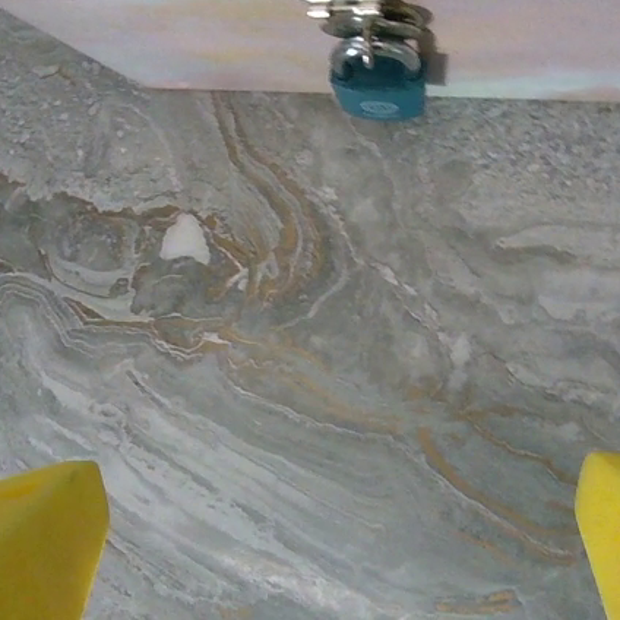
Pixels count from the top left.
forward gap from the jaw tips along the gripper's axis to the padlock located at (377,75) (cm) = 7.7
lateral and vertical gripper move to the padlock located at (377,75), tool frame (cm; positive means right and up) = (0.9, 5.4)
